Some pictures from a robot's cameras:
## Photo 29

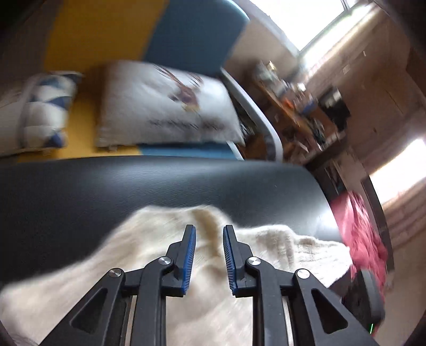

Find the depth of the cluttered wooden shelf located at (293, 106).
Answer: 93.8 cm
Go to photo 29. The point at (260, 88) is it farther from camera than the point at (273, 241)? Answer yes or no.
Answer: yes
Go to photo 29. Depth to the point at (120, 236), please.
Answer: 12.9 cm
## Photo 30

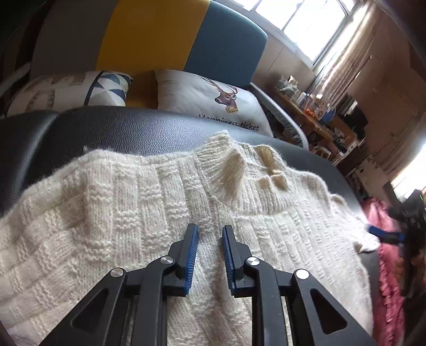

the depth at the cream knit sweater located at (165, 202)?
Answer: 12.8 cm
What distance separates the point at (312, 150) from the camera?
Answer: 101.3 cm
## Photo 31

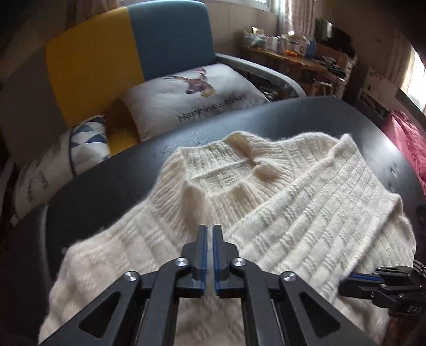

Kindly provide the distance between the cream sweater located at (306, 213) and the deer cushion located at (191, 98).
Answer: 48.1 cm
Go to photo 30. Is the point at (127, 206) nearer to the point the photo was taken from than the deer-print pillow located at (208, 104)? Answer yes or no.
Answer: yes
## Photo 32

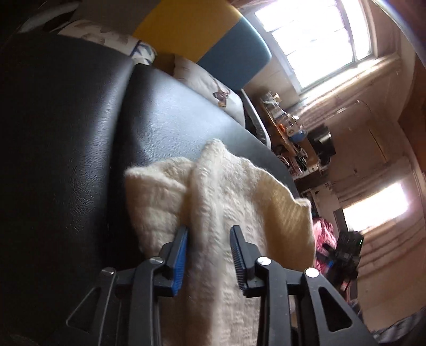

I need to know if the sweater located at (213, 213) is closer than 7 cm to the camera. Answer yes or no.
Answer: no
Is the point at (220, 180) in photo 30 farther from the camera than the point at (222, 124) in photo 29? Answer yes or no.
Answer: no
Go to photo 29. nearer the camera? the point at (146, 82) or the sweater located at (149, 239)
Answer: the sweater located at (149, 239)
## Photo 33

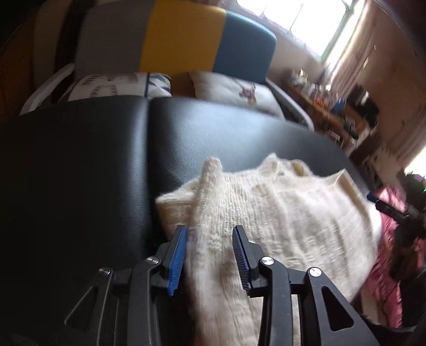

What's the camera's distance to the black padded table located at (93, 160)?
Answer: 20.4 cm
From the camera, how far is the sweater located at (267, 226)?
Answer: 16.5 cm
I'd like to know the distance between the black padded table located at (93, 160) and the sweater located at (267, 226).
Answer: 25.8 cm
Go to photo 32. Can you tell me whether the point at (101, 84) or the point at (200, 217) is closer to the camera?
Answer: the point at (200, 217)
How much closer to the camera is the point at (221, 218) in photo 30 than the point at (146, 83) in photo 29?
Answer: 24.0 cm
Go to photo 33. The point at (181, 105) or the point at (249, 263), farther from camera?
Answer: the point at (181, 105)
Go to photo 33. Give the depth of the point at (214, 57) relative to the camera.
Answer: 66.3 cm
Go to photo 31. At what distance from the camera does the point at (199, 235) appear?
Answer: 10.5 cm
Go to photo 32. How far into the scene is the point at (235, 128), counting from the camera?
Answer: 47.5 cm
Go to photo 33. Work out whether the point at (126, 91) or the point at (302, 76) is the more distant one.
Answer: the point at (302, 76)
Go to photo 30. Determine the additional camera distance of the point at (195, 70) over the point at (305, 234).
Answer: 41.2 cm
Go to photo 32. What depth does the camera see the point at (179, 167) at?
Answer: 15.5 cm
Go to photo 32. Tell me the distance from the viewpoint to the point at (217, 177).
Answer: 16.2 cm
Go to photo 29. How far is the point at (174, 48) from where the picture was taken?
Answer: 43.6 cm
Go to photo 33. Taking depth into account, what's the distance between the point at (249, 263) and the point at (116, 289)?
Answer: 7.4 cm
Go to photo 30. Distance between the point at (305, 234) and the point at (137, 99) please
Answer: 64.9 cm
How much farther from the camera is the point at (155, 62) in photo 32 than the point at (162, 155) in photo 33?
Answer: 33.9 cm
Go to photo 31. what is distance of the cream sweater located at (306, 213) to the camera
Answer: 13.7 cm
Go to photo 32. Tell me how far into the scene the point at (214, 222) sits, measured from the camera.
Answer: 12.6 cm
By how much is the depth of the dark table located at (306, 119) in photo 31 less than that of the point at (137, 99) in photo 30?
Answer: 24.6 cm
